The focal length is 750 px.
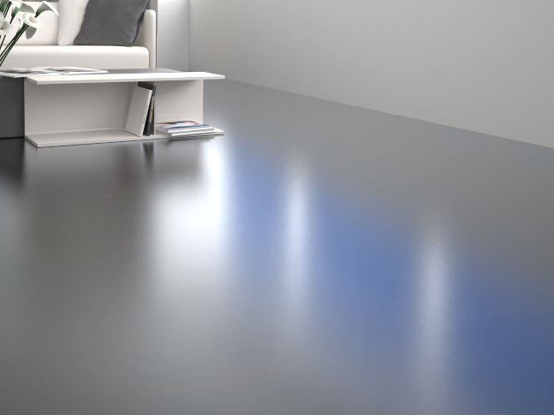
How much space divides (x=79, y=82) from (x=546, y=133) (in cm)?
236

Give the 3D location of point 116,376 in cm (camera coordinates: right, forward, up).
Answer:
(-29, 144, -30)

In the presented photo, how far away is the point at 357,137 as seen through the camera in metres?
4.04

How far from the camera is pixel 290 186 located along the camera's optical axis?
2906mm

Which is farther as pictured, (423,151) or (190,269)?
(423,151)

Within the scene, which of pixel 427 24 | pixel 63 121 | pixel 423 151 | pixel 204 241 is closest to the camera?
pixel 204 241

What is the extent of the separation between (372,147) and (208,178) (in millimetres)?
1054

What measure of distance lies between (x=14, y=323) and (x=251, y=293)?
20.3 inches

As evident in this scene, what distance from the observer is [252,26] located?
6767 millimetres

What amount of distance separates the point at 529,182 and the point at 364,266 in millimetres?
1291

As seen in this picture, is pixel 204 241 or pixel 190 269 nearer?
pixel 190 269

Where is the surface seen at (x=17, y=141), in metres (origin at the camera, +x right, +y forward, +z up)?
(-1.27, 3.76, 0.33)

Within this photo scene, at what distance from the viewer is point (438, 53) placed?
4.49 meters

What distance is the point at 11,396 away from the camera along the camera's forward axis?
1.37m

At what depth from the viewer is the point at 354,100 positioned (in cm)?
540

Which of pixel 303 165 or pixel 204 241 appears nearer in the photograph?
pixel 204 241

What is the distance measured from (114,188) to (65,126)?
4.12 feet

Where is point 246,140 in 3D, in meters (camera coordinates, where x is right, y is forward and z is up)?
(-0.16, 3.88, 0.34)

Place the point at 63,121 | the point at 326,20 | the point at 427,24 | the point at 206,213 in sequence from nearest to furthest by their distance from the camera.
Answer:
1. the point at 206,213
2. the point at 63,121
3. the point at 427,24
4. the point at 326,20

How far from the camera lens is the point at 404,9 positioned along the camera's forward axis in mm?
4740

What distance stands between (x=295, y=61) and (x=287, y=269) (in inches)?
170

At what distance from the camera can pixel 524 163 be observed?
339 centimetres

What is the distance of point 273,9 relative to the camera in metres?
6.36
